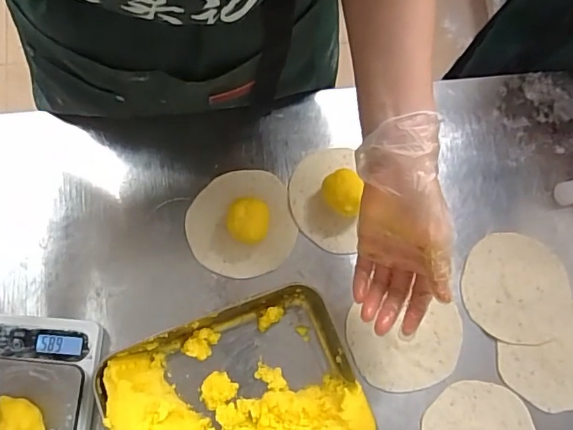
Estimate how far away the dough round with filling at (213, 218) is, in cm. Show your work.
Endpoints: (184, 224), (296, 225)
Real size ≈ 12.7 cm
Apparent size = √((296 - 184)² + (225 - 224)²) = 112 px
Focal length ≈ 490 px
Depth = focal length × real size / apparent size = 490 × 12.7 / 112 = 55.6 cm
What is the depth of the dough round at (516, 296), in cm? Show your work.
Endpoints: (515, 233), (515, 345)
Real size ≈ 12.9 cm
Apparent size = 345 - 233 = 112 px
Depth = focal length × real size / apparent size = 490 × 12.9 / 112 = 56.4 cm
